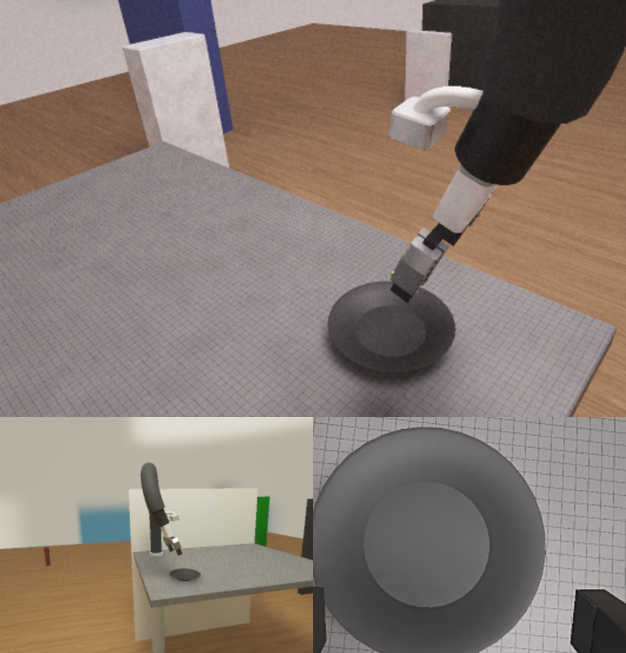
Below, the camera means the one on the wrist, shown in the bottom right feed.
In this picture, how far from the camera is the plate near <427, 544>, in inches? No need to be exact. Around 10 in.
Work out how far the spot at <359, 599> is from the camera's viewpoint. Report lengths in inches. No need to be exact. I'd estimate 9 in.
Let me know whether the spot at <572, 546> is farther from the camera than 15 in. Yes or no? No.
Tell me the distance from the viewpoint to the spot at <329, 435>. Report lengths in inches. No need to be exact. About 10 in.
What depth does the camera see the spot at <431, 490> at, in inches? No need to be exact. It's roughly 10 in from the lens.
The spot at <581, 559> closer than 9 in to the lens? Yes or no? No.
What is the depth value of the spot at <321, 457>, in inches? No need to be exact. Maybe 10 in.
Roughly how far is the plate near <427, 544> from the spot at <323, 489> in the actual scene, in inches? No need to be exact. The distance is about 3 in.
